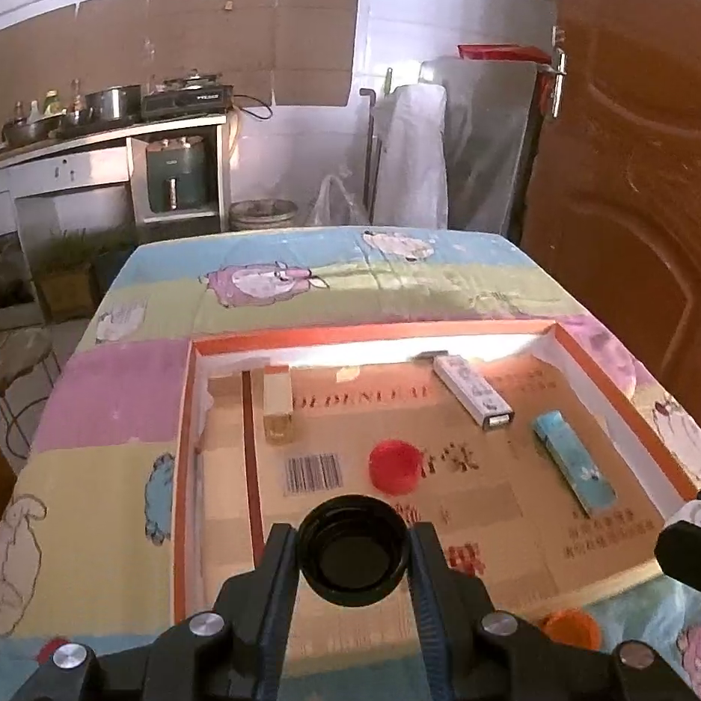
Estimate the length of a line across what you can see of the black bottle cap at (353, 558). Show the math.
Actual size ≈ 3.1 cm
Endpoints: (353, 494), (353, 607)
Size in pixels = 607 − 494 = 113 px
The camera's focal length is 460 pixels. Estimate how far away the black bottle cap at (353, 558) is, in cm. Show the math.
Distance = focal length × actual size ÷ size in pixels = 460 × 3.1 ÷ 113 = 12.6 cm
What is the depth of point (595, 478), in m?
0.256
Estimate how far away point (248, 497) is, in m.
0.246
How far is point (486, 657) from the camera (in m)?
0.074
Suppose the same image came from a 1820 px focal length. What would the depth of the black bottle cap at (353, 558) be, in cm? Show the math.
Distance = focal length × actual size ÷ size in pixels = 1820 × 3.1 ÷ 113 = 49.9 cm
